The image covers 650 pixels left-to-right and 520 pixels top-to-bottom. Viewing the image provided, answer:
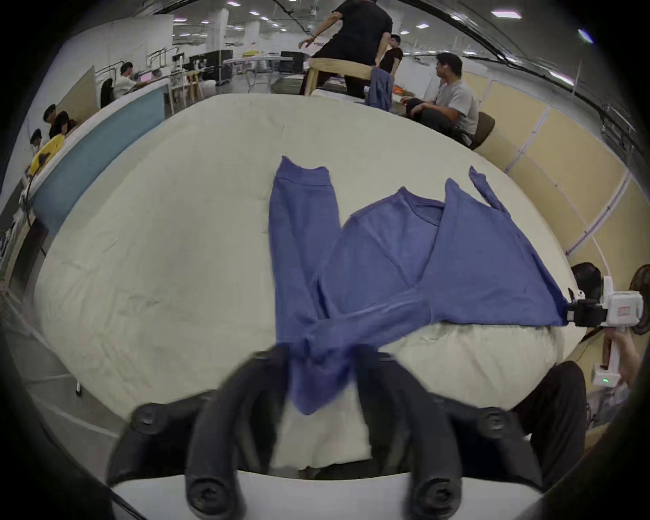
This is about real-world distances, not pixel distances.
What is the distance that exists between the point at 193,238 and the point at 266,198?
0.108 m

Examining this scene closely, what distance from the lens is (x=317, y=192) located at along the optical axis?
0.263 m

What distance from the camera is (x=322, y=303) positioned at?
17.6 cm

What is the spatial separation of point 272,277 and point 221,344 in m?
0.080

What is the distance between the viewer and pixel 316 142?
0.362 meters

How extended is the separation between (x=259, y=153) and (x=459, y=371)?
0.444 meters

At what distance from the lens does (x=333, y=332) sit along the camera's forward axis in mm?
157

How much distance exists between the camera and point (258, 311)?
0.537 ft

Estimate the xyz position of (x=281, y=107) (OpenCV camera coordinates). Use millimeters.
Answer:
(-147, -521, 506)

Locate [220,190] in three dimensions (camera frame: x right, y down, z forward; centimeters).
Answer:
(-15.1, -10.1, 23.8)

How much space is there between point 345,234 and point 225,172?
0.216m

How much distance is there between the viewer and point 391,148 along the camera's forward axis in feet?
1.402

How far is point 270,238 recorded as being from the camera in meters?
0.206

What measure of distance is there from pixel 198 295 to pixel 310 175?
230mm

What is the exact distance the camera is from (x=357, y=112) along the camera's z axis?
1.997 feet

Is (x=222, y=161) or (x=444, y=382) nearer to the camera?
(x=444, y=382)

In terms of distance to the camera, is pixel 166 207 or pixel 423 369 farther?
pixel 166 207

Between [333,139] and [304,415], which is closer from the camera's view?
[304,415]

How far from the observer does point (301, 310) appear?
166 mm

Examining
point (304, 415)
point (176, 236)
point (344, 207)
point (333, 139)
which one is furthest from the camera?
point (333, 139)

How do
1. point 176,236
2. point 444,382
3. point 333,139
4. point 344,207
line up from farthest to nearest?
point 333,139, point 344,207, point 176,236, point 444,382

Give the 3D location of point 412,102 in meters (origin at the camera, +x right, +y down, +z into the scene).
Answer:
(0.733, -1.339, 1.147)

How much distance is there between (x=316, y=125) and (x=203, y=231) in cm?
41.7
